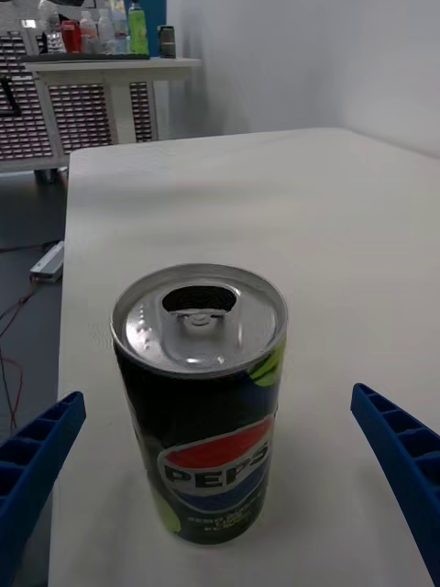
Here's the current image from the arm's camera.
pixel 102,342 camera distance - 24.5 cm
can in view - Y
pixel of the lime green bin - not in frame
